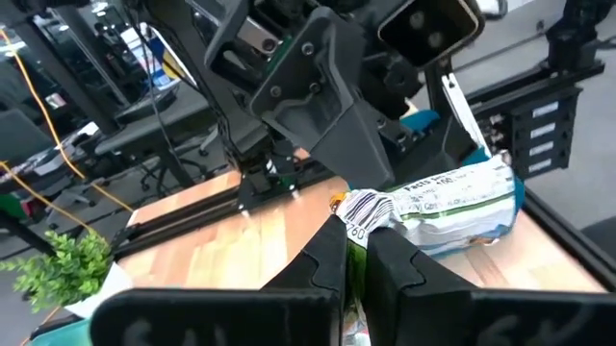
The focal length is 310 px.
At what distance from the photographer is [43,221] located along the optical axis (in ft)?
10.552

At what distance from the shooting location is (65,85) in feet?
2.713

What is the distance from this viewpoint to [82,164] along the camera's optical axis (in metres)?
1.721

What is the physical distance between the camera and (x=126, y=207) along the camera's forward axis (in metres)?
2.806

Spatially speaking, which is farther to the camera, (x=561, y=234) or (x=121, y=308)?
(x=561, y=234)

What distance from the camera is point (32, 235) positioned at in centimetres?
247.4

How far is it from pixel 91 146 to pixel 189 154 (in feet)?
4.849

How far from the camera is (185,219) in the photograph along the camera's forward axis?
26.17 inches

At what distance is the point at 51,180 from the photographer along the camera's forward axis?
5.746 ft

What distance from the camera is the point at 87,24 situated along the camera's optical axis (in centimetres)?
298.6

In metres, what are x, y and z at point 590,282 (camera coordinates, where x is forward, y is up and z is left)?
(0.313, -0.108, -0.284)

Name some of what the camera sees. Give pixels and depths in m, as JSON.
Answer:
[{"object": "green-and-silver bar", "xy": [452, 196], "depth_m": 0.115}]

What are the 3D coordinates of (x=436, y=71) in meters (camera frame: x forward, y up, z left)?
(0.515, 0.174, -0.209)

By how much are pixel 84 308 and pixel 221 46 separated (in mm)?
545

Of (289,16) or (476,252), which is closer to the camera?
(289,16)

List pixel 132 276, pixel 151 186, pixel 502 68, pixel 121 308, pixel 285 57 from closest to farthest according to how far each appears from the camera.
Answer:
pixel 121 308, pixel 285 57, pixel 132 276, pixel 502 68, pixel 151 186

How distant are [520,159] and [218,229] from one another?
0.615m

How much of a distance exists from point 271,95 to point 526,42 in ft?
10.682
